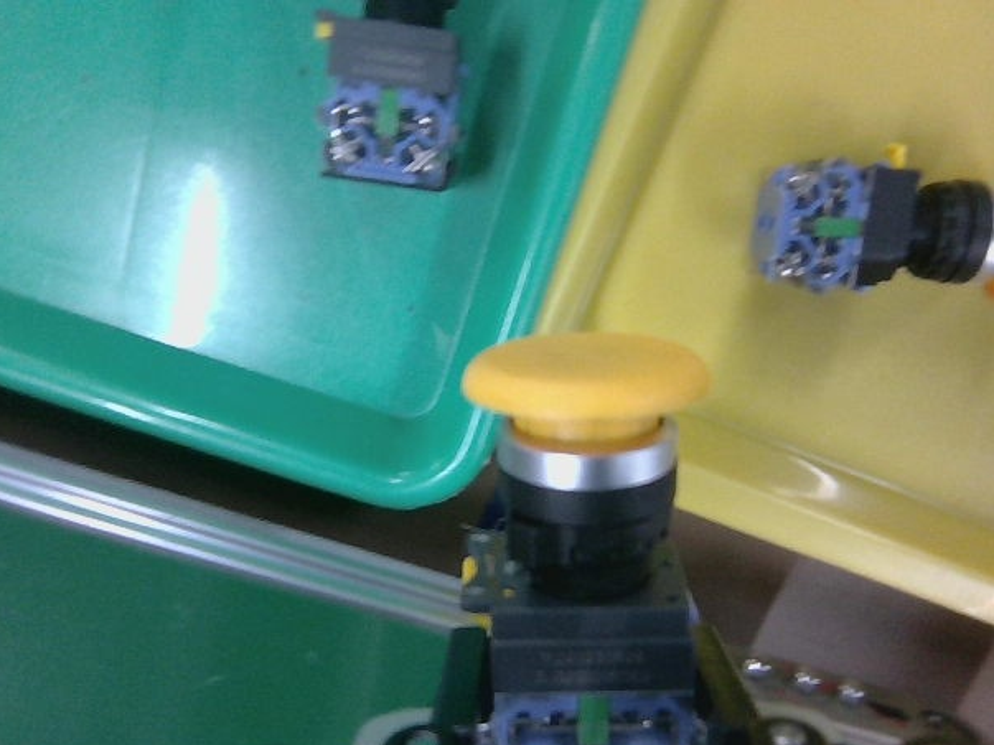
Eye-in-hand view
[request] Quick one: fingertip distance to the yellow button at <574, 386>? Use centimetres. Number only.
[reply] 6.9
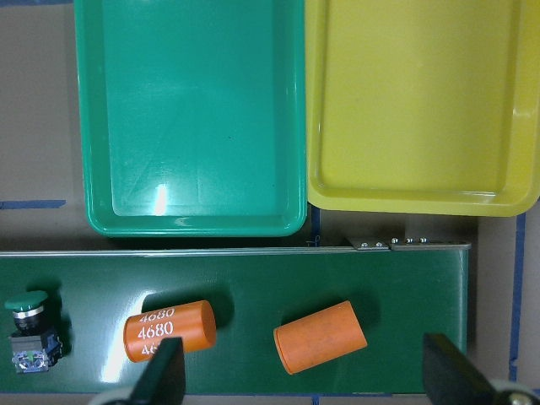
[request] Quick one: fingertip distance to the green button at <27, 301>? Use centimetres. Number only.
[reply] 35.7
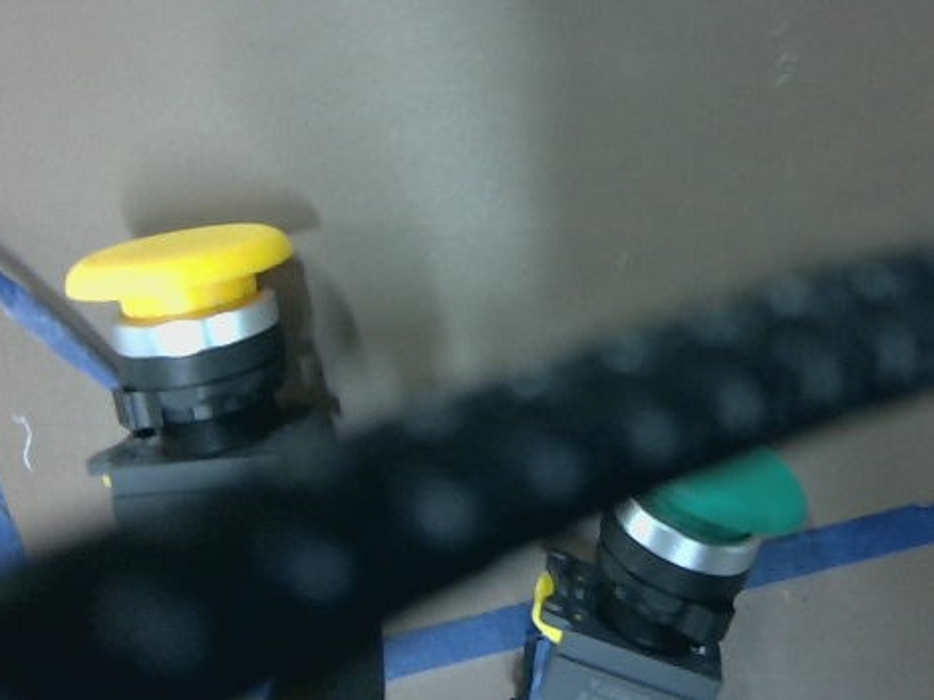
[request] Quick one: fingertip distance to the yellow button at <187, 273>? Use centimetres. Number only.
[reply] 10.1
